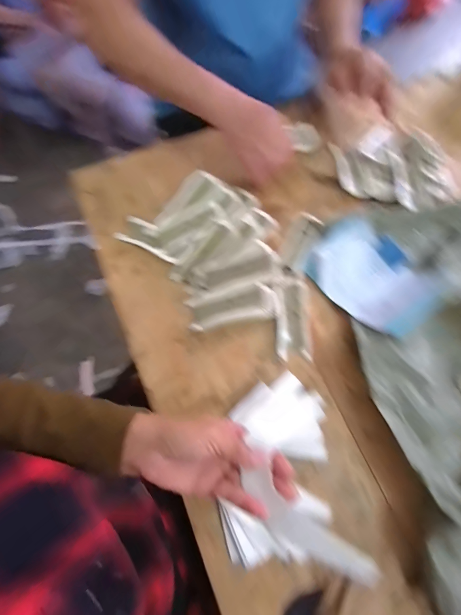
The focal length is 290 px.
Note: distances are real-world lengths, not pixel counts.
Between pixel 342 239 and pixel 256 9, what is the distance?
1.568 feet

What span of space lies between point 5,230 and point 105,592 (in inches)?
57.29

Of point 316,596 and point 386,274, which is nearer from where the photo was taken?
point 316,596

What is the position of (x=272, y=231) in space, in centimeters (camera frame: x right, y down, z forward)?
(6.9, -12.3, 46.9)

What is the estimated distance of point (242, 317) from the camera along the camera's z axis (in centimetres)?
42.3

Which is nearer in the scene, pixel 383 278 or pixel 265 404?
pixel 265 404

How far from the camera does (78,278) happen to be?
124.9cm

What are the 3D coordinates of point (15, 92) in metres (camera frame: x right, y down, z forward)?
(-1.048, -1.046, 1.406)

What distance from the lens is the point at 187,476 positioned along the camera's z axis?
0.879 ft

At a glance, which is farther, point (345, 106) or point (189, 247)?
point (345, 106)

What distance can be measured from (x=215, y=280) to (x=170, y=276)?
7.2 cm

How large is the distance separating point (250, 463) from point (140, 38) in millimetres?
584

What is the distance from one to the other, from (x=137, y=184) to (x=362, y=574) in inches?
25.03

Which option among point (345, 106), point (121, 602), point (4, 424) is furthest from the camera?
point (345, 106)

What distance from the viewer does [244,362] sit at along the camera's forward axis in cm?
41.7

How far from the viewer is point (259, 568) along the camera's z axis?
0.34m

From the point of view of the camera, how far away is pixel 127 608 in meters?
0.20

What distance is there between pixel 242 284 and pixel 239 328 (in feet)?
0.21

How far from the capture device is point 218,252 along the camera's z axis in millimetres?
430

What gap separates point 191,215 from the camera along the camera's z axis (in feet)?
1.48

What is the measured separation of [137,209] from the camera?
512 mm

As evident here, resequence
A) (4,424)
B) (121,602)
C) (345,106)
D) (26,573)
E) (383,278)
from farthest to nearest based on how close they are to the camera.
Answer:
(345,106) → (383,278) → (4,424) → (121,602) → (26,573)

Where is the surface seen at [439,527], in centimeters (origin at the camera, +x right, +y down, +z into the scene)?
(23.2, 24.4, 31.9)
